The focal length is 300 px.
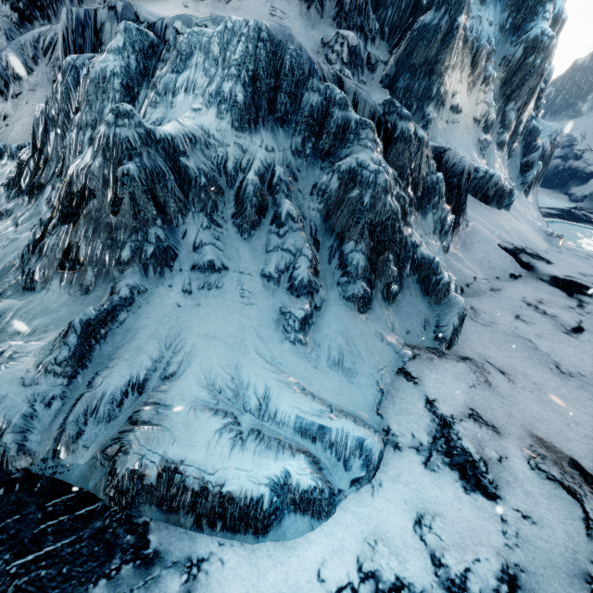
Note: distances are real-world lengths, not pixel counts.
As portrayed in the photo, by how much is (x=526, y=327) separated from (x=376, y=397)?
5.81 meters

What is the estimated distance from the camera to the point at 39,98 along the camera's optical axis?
8883 mm

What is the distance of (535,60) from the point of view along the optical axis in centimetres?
1603

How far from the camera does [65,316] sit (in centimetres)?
441

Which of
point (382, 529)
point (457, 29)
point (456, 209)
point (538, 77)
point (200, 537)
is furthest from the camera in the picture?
point (538, 77)

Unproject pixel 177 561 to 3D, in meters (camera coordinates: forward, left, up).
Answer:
(2.93, 1.18, -2.62)

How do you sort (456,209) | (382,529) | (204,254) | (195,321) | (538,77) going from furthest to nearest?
(538,77) > (456,209) > (204,254) > (195,321) > (382,529)

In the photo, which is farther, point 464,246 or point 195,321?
point 464,246

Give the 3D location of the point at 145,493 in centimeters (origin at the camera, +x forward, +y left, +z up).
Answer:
(313, 159, -208)

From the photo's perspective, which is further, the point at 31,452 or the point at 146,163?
the point at 146,163

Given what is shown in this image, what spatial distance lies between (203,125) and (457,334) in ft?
23.2

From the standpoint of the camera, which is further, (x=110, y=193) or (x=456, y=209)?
(x=456, y=209)

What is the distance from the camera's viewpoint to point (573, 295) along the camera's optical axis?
9.96m

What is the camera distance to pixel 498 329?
771cm

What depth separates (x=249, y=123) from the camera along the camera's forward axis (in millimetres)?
6238

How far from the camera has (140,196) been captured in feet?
15.0

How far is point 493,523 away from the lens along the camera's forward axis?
3.66 m

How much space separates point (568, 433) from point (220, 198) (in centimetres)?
751

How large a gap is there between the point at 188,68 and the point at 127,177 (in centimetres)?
372

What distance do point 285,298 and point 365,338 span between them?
1.71 meters

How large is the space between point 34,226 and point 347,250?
5.59 m

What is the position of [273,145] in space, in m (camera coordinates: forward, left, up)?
(6.35, 0.49, 3.23)

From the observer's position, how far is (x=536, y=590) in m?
3.24
